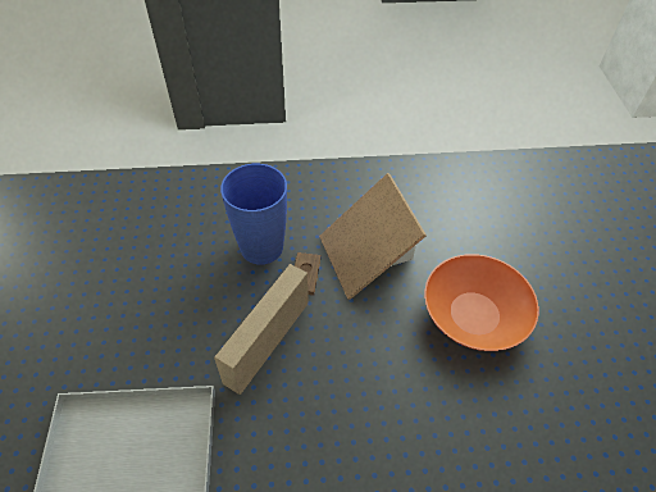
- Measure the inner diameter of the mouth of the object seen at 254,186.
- 7.9 centimeters
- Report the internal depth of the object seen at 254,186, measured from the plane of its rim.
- 12.4 centimeters
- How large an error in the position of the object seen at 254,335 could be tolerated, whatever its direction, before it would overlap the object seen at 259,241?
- 5.5 centimeters
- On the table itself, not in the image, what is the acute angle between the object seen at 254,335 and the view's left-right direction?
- 59°
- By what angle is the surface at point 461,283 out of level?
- 33°
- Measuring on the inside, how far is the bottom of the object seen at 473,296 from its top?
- 3.5 centimeters
